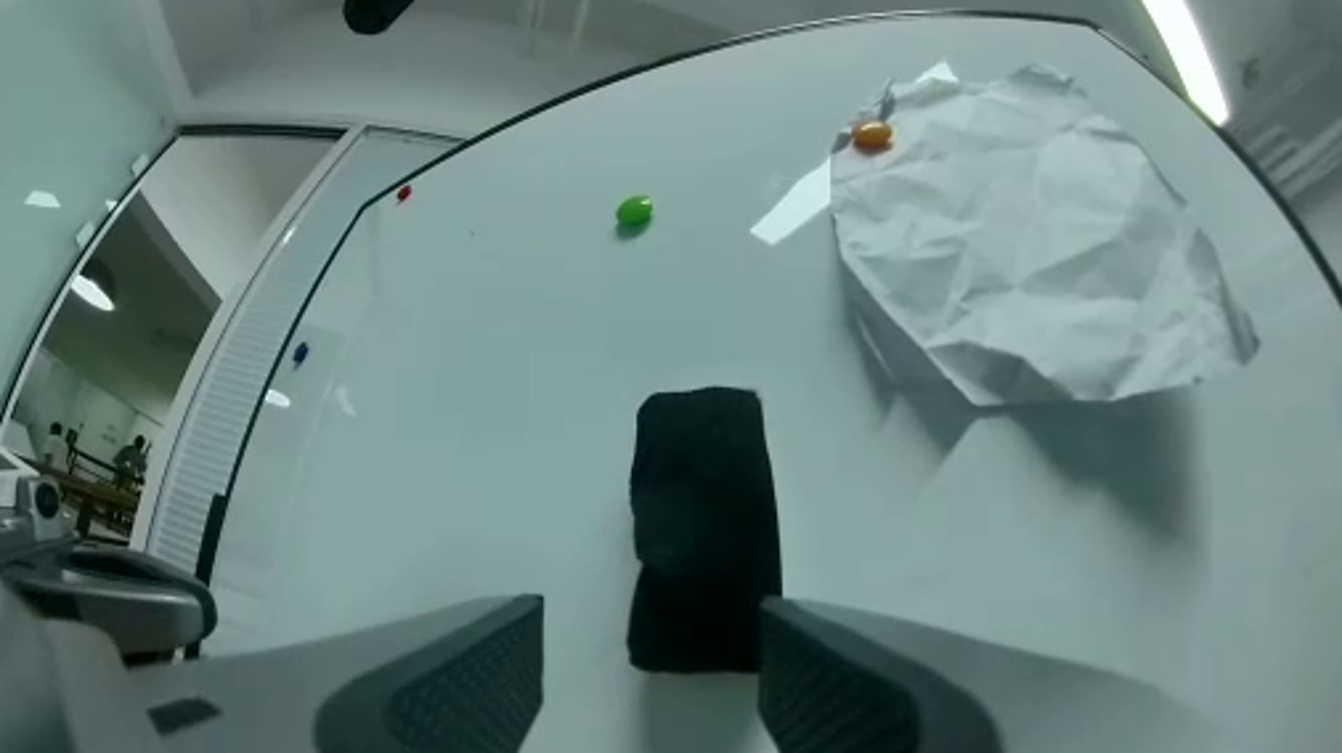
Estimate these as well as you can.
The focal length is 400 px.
**What does the eraser measure lengthwise? Reply in plain English.**
About 10.9 centimeters.

**The eraser less wide than 8.6 centimeters? Answer yes or no.**
Yes

